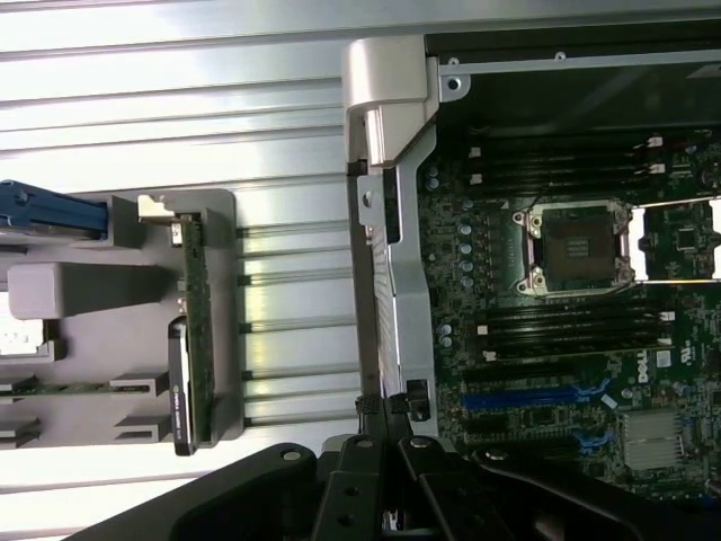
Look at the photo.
1. Is pixel <206, 315> in excess of 750 millimeters from the lens? Yes or no?
no
2. Find the depth of pixel <230, 425>. Tell me briefly.
Measured from the camera, pixel <230, 425> is 360 millimeters away.
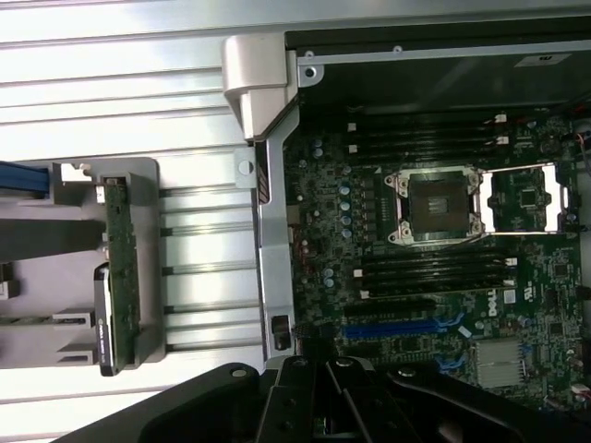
3. Is pixel <510, 102> in excess of 200 millimeters from the lens? Yes or no?
yes
4. Find the depth of pixel <164, 354>. Tell me briefly.
Measured from the camera, pixel <164, 354> is 371 millimeters away.
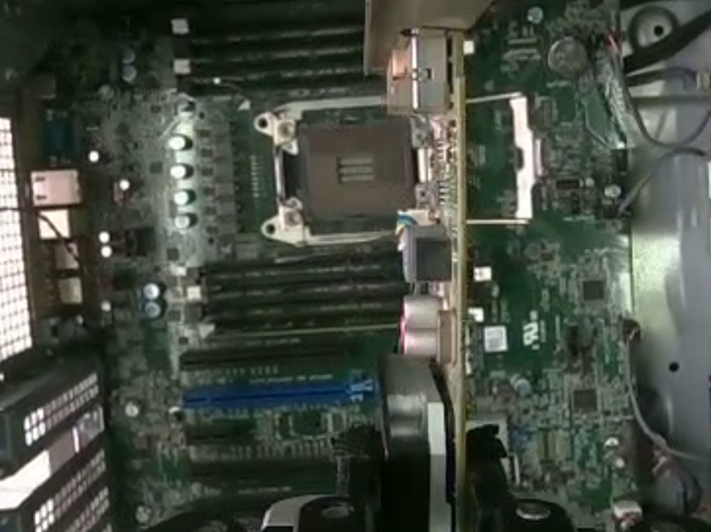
5. Is pixel <234, 478> in excess of 600 millimeters from the lens? Yes or no?
no
6. Find the depth of pixel <95, 142>. Tell me briefly.
Measured from the camera, pixel <95, 142> is 412 millimeters away.
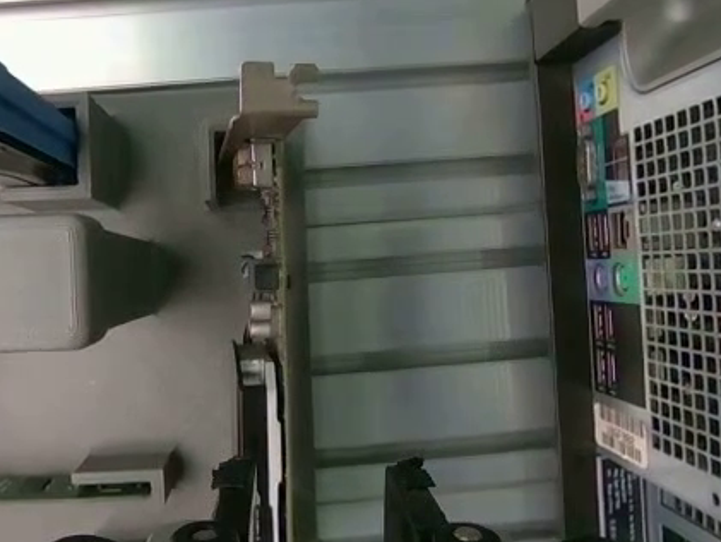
7. Is pixel <716, 376> in excess of 400 millimeters from the lens? Yes or no?
no
8. Find the depth of pixel <625, 407>. Tell me briefly.
Measured from the camera, pixel <625, 407> is 260 millimeters away.
